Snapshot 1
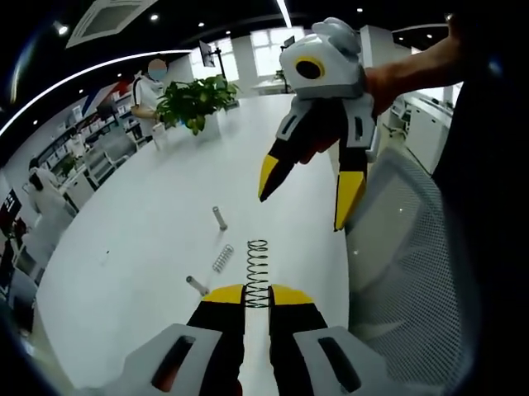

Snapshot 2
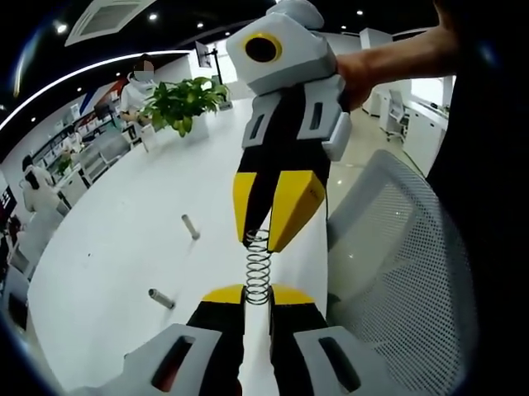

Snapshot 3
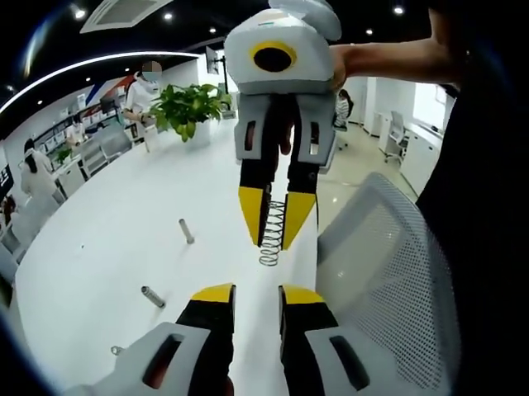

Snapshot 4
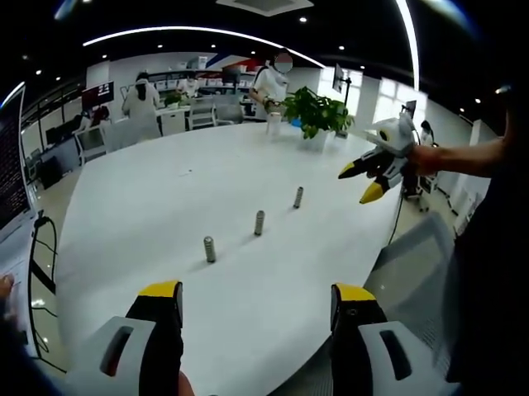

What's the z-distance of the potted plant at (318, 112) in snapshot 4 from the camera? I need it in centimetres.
72.5 centimetres
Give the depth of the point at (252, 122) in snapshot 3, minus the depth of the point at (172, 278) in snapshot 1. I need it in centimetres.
-15.0 centimetres
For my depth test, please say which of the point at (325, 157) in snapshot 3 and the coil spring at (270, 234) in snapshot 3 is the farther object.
the coil spring at (270, 234) in snapshot 3
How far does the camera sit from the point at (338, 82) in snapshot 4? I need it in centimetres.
161.1 centimetres
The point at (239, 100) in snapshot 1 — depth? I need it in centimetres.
155.4 centimetres
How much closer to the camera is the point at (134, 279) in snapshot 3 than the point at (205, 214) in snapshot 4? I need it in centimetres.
13.8 centimetres
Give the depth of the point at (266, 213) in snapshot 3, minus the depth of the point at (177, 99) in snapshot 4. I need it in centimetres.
-261.3 centimetres
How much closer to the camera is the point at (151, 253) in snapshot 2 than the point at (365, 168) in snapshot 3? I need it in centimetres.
191.9 centimetres
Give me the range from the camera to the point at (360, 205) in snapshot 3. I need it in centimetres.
24.8 centimetres
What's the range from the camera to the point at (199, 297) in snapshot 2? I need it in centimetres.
23.2 centimetres
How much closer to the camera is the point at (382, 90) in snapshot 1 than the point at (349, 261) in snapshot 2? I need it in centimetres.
12.1 centimetres
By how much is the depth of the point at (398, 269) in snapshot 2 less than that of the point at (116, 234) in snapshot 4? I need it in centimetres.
12.6 centimetres
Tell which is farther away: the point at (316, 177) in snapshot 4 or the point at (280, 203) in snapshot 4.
the point at (316, 177) in snapshot 4
